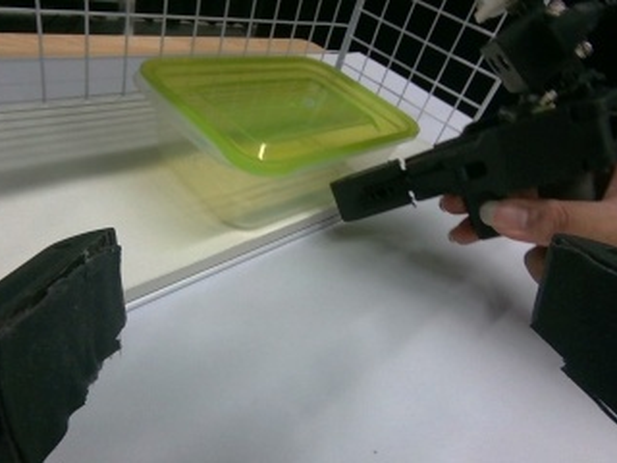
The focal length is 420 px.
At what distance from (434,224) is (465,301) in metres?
0.074

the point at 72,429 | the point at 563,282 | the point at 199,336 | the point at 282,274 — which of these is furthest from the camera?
the point at 282,274

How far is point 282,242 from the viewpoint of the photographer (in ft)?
0.800

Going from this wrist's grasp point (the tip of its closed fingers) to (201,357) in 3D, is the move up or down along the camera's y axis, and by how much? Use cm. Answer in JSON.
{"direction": "down", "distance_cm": 4.6}

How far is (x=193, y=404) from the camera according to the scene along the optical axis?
0.160 metres

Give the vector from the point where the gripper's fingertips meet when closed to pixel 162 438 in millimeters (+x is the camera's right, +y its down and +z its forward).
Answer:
(-56, 67, 33)

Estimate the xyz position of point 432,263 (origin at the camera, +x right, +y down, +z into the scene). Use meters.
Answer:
(0.081, 0.021, 0.279)

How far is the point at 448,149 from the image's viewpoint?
20.8 cm

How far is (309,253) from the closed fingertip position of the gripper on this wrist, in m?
0.134

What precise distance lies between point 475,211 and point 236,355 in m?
0.134

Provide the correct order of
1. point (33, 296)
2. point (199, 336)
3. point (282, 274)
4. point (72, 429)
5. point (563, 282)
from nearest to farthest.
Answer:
point (33, 296) → point (563, 282) → point (72, 429) → point (199, 336) → point (282, 274)

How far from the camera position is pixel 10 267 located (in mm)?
160

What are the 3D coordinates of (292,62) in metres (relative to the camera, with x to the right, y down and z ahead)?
(-0.012, -0.121, 0.298)

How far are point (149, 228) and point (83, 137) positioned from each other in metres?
0.083

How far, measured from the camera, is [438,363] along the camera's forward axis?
21.5 cm

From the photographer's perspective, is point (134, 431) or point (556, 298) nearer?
point (556, 298)

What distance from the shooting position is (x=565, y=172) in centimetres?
18.4

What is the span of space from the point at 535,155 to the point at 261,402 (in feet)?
0.514

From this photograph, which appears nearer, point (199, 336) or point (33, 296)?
point (33, 296)

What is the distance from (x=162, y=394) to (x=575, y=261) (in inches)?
5.66

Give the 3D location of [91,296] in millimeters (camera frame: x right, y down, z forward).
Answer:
(-39, 12, 74)

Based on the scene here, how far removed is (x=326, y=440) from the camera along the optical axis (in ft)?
0.545

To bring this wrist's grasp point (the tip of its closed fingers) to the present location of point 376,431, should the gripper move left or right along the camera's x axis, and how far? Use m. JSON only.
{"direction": "right", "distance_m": 0.024}

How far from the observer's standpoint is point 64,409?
67 mm

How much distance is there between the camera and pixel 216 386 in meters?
0.168

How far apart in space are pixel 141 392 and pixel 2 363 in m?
0.115

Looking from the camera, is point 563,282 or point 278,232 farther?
point 278,232
